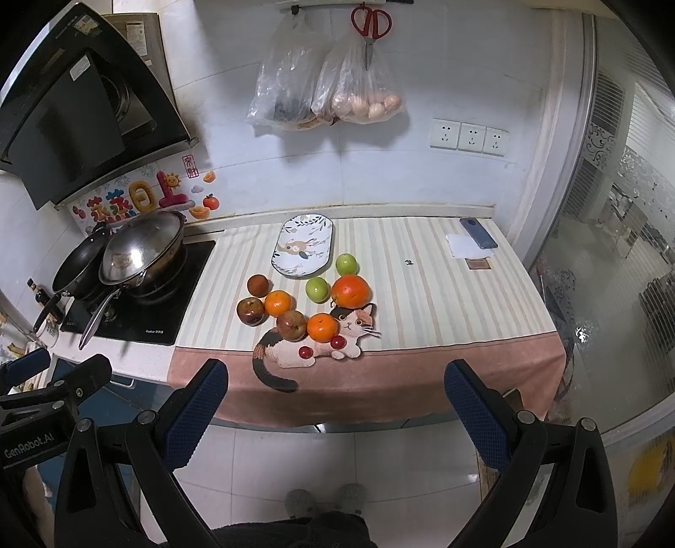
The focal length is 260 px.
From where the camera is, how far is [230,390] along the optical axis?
495 millimetres

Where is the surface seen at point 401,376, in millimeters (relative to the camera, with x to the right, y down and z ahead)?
(133, 180, 491)

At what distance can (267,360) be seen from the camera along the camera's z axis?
1.748 ft

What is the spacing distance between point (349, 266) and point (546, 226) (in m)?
0.696

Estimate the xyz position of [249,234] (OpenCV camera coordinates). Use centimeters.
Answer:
(-28.7, -17.6, 83.2)

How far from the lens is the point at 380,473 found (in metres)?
0.951

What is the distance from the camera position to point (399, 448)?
1026mm

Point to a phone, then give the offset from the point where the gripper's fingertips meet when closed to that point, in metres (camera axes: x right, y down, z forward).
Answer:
(478, 238), offset (0.461, -0.193, 0.615)

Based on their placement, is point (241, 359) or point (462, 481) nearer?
point (241, 359)

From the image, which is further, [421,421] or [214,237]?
[421,421]

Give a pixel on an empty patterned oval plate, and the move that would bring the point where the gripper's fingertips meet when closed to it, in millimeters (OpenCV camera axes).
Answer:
(302,246), offset (-98, -155, 630)

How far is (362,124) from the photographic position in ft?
2.028

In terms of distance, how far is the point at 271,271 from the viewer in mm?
708

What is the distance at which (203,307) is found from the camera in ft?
2.096

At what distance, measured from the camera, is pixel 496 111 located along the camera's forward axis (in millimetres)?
532

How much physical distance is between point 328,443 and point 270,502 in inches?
16.61

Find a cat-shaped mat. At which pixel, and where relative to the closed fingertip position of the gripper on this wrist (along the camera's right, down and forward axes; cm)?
(314, 347), offset (-4.6, 9.4, 41.7)

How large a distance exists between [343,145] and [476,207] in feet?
1.678

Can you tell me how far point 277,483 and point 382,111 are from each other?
4.740 feet

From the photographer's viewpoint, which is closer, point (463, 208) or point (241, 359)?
point (241, 359)
